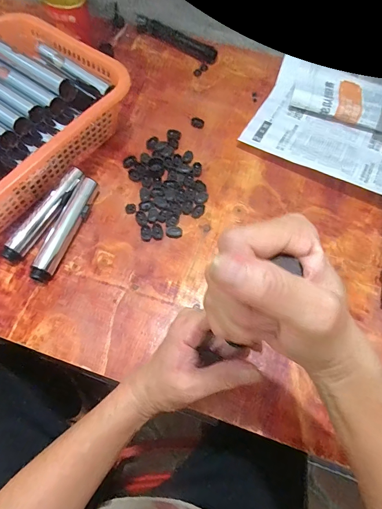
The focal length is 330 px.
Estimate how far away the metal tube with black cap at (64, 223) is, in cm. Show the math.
Edges: (92, 179), (35, 280)
Real span ≈ 15.3 cm
Apparent span = √((92 - 35)² + (280 - 179)²) = 116 px
Depth = focal length · real span / apparent span = 330 · 15.3 / 116 = 43.5 cm
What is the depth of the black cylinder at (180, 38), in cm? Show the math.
Edges: (135, 20), (216, 58)
Real span ≈ 16.3 cm
Apparent span = √((216 - 135)² + (58 - 20)²) = 89 px
Depth = focal length · real span / apparent span = 330 · 16.3 / 89 = 60.4 cm
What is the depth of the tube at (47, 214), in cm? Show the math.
Edges: (79, 169), (6, 259)
Real span ≈ 15.4 cm
Apparent span = √((79 - 6)² + (259 - 169)²) = 116 px
Depth = focal length · real span / apparent span = 330 · 15.4 / 116 = 43.8 cm
